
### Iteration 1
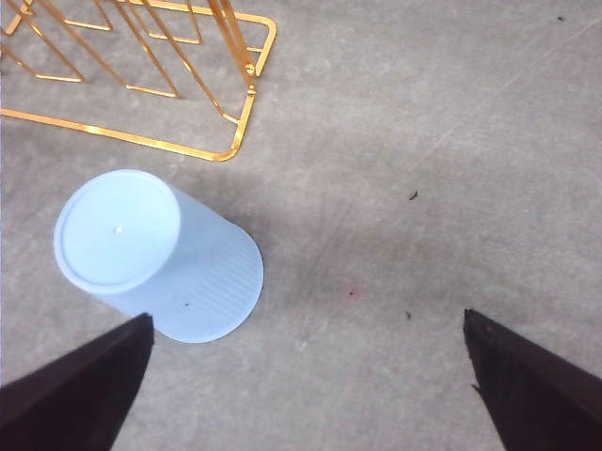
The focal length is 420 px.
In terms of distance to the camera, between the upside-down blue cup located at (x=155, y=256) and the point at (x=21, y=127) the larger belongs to the point at (x=21, y=127).
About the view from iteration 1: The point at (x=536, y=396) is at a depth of 8.2 centimetres.
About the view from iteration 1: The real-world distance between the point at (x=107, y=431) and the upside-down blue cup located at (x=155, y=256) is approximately 9.7 centimetres.

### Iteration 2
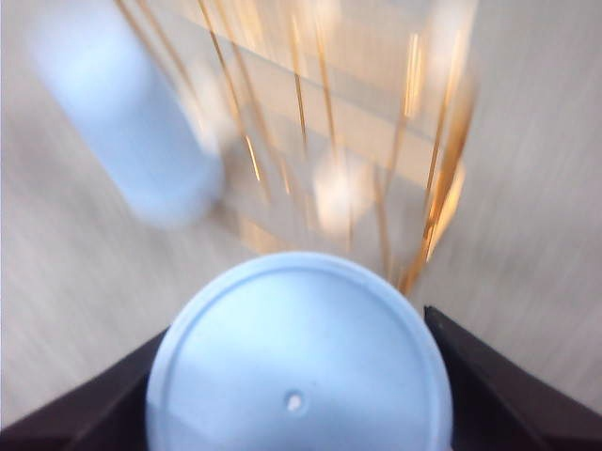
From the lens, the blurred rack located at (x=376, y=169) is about 37.1 centimetres away.
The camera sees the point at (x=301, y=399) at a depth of 7.5 centimetres.
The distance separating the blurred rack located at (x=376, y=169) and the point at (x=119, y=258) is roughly 23.6 centimetres.
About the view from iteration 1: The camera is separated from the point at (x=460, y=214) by 28.3 centimetres.
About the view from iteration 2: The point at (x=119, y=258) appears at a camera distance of 36.9 centimetres.

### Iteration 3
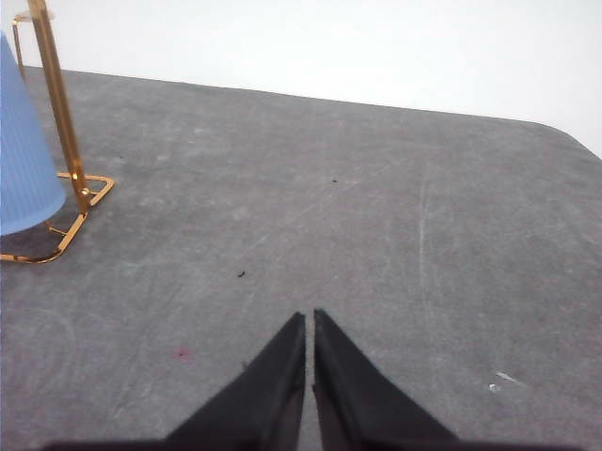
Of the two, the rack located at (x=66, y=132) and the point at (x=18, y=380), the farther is the rack located at (x=66, y=132).
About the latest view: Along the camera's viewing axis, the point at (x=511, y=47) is 63.6 centimetres out.
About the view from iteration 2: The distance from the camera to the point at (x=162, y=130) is 27.4 centimetres.
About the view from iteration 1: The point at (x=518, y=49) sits 31.8 centimetres from the camera.
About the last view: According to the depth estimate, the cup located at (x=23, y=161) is 25.6 centimetres from the camera.
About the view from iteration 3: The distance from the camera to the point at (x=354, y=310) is 29.6 centimetres.
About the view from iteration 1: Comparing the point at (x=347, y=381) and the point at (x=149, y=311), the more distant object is the point at (x=347, y=381).
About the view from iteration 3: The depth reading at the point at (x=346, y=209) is 41.1 centimetres.
